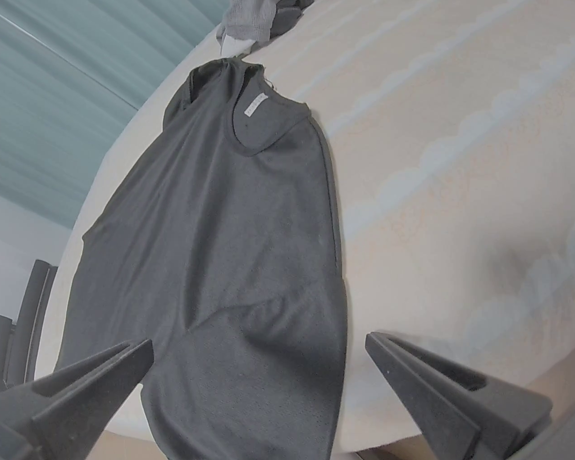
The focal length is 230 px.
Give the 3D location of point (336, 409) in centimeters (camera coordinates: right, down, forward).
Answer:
(2.4, 8.0, 9.0)

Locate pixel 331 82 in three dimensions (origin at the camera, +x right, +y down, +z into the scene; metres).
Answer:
(0.043, -0.133, 0.191)

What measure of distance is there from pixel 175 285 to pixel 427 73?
0.260 metres

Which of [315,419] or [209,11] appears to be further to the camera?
[209,11]

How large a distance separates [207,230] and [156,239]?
0.098 m

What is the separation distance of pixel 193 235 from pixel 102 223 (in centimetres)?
39.5

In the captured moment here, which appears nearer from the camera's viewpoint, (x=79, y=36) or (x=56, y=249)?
(x=79, y=36)

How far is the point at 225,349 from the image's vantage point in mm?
131

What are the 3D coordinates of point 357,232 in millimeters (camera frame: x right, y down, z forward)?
(37, 1, 123)

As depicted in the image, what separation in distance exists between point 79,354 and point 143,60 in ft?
5.409

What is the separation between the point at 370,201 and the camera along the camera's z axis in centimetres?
12.6

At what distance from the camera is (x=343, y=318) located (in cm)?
10.6

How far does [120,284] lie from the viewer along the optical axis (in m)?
0.252

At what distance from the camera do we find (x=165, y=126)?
1.165 ft

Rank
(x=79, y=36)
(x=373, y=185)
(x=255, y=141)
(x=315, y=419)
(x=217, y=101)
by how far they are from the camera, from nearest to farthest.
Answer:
(x=315, y=419) → (x=373, y=185) → (x=255, y=141) → (x=217, y=101) → (x=79, y=36)

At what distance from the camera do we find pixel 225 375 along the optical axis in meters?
0.123

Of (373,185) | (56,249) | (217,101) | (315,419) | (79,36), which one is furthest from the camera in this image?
(56,249)

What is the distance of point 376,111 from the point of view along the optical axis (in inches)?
5.86

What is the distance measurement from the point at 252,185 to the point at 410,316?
142 millimetres

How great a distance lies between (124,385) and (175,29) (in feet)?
5.602

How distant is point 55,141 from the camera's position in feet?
4.025

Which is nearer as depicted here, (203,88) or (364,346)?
(364,346)

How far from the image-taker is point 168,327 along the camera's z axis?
17.0 centimetres
